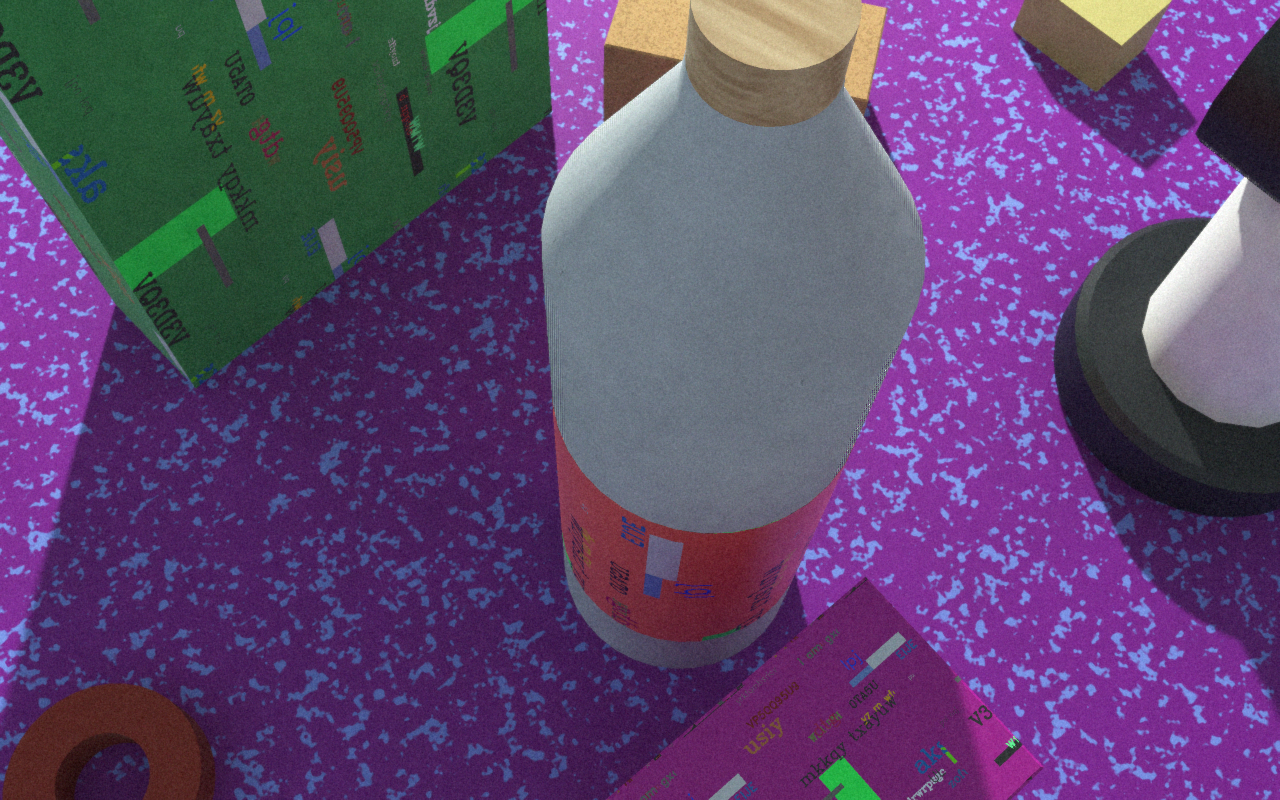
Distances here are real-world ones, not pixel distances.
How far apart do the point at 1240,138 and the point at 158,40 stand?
1.062ft

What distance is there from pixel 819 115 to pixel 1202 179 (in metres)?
0.420

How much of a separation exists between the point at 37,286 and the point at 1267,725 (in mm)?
520

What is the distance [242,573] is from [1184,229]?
1.318 feet

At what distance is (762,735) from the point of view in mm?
319

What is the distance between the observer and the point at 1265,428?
1.651 ft

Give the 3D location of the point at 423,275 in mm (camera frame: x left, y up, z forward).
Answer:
(92, 53, 561)

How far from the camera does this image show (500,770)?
476 mm

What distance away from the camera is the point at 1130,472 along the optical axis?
0.518 m

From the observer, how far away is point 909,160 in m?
0.593

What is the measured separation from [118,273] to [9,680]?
0.519 ft

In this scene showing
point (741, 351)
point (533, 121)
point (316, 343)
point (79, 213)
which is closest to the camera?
point (741, 351)

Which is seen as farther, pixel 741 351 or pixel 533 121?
pixel 533 121

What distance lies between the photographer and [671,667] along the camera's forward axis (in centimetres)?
49.2

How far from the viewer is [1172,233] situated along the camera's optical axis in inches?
21.23

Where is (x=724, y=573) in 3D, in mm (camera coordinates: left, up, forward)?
(-25, -51, 386)

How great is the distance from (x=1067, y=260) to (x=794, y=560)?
23.6 cm

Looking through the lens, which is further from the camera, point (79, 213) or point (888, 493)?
point (888, 493)

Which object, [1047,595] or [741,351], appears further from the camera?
[1047,595]

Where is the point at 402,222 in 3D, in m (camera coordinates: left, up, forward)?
(0.102, 0.076, 0.566)

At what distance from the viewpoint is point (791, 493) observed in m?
0.338

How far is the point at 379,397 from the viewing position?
53.6 centimetres

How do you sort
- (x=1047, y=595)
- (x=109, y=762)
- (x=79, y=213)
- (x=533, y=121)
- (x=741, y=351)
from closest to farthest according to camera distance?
(x=741, y=351) → (x=79, y=213) → (x=109, y=762) → (x=1047, y=595) → (x=533, y=121)
